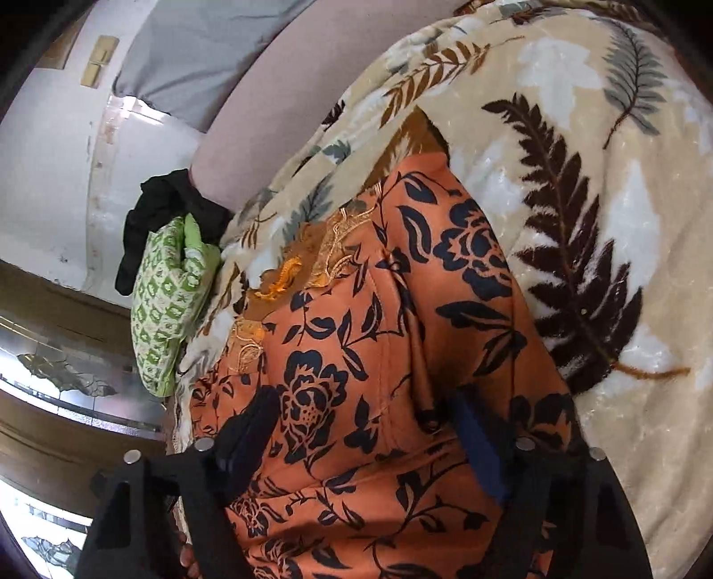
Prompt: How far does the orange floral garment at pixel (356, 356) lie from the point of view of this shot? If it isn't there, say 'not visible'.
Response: 14.6 centimetres.

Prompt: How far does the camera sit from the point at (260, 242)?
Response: 41.0 centimetres.

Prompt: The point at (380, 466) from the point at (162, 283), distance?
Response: 53.6 centimetres.

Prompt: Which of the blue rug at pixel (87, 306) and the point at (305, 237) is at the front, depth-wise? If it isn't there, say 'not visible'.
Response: not visible

